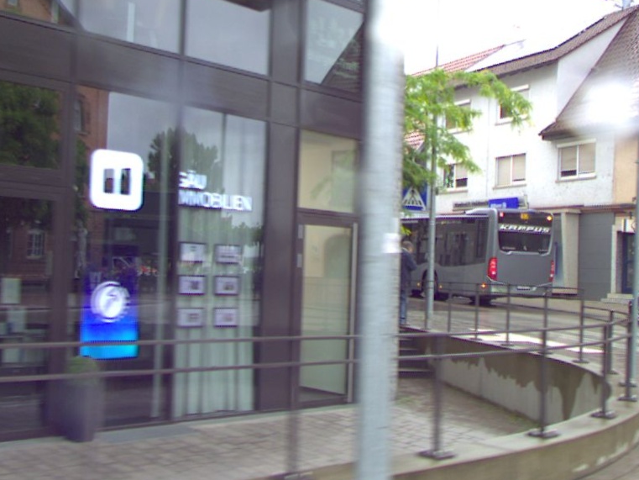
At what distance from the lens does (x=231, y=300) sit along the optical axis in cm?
1028

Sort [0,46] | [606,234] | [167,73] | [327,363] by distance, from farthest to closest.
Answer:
[606,234] → [327,363] → [167,73] → [0,46]

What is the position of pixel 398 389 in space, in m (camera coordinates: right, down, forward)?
(1.10, 2.03, 11.80)

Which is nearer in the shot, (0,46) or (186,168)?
(0,46)

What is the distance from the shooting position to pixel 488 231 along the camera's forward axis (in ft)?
86.9

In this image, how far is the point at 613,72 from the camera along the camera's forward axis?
104 ft

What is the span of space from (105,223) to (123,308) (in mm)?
5022

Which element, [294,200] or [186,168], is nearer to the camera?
[186,168]

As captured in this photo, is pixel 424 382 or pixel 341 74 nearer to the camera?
pixel 341 74

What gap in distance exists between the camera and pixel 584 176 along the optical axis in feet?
102

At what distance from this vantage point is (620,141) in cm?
2987

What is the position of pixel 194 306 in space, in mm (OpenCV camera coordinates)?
(-1495, 765, 9841)

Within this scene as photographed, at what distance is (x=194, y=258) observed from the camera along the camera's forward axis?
9.95m

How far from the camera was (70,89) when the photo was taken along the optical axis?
8.41m

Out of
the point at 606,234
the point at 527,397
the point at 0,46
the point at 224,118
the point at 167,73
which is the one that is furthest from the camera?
the point at 606,234

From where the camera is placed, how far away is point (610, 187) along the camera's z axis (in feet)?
101

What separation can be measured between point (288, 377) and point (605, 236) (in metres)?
22.3

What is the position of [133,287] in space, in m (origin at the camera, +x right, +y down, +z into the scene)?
(-2.54, 0.62, 11.24)

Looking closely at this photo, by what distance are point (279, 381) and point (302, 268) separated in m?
1.42

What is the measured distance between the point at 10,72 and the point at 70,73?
661mm

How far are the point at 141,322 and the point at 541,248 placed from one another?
1655 cm

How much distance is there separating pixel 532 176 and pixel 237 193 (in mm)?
24921

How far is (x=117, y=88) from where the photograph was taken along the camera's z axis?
910cm
